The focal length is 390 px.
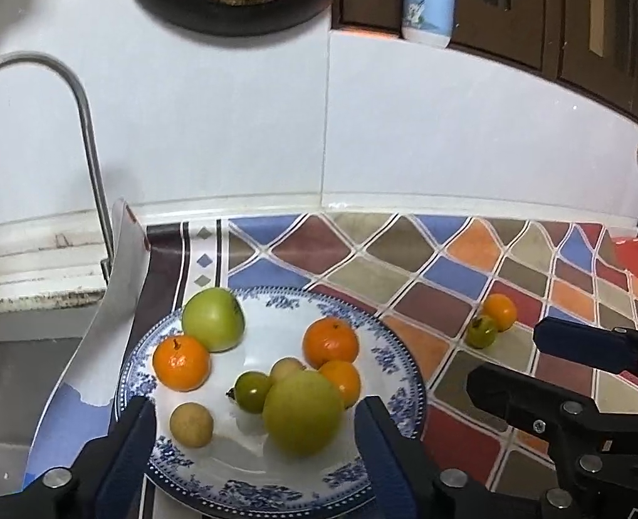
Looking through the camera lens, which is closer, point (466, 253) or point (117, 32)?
point (117, 32)

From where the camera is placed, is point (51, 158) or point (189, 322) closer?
point (189, 322)

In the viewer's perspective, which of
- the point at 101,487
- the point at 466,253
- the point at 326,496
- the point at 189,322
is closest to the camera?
the point at 101,487

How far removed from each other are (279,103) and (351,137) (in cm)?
8.8

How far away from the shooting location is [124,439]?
0.082 meters

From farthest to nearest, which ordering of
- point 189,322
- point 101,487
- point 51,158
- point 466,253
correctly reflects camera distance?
point 466,253
point 51,158
point 189,322
point 101,487

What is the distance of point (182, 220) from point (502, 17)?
0.532 meters

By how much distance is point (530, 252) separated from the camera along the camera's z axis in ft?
1.630

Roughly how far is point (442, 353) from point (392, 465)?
0.822 ft

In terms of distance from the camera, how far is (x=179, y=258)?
398 millimetres

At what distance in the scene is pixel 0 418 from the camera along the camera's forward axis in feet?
1.025

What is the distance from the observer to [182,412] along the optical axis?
210mm

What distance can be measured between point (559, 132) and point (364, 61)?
327mm

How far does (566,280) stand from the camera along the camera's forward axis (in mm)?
460

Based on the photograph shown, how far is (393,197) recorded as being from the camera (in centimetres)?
46.6

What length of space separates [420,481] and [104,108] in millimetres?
405

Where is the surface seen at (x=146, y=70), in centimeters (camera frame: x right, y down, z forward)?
(-16.1, -19.4, 32.3)

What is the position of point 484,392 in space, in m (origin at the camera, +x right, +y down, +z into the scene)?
(0.065, 0.048, 0.131)

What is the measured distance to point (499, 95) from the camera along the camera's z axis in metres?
0.428

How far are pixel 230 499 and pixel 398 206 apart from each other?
0.381 meters

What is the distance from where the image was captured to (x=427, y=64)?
15.36 inches

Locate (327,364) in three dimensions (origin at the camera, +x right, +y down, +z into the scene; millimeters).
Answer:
(7, 71, 256)

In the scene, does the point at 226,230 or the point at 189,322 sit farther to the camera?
the point at 226,230
